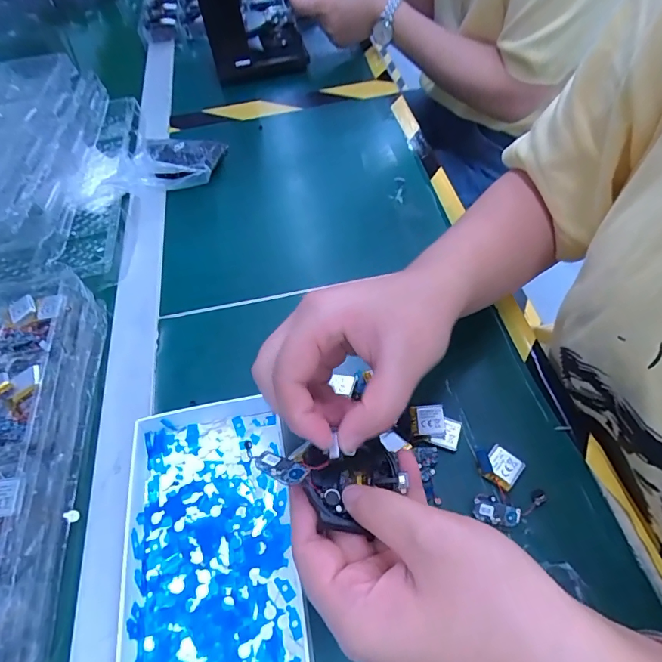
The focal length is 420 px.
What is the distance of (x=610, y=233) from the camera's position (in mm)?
248

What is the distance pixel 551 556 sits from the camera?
25.0 centimetres

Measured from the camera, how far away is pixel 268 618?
0.241 m

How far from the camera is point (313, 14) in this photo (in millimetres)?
545

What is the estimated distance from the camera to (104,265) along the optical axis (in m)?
0.393

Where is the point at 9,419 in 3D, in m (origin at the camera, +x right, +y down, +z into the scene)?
(-0.214, 0.059, 0.280)

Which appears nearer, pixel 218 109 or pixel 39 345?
pixel 39 345

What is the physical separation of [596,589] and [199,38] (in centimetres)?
81.7

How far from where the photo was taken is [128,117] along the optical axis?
0.529 m

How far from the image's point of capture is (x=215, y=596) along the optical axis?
248 millimetres

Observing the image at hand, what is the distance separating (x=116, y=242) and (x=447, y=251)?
316mm

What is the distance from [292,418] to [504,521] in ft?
0.512

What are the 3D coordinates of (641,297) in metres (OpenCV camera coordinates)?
(0.161, -0.017, 0.218)

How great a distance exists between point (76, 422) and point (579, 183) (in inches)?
15.27

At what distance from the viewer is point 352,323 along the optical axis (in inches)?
8.07

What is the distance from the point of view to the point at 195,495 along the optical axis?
279mm

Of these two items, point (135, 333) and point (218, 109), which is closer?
point (135, 333)

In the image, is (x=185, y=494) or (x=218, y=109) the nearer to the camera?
(x=185, y=494)

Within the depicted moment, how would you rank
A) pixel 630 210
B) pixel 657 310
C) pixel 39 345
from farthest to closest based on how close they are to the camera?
pixel 39 345, pixel 630 210, pixel 657 310

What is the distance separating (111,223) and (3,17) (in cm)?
73.1

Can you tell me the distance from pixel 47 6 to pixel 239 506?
1.001m

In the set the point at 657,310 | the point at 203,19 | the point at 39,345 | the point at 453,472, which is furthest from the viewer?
the point at 203,19

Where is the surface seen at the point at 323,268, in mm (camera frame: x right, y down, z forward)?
(-11, -93, 626)
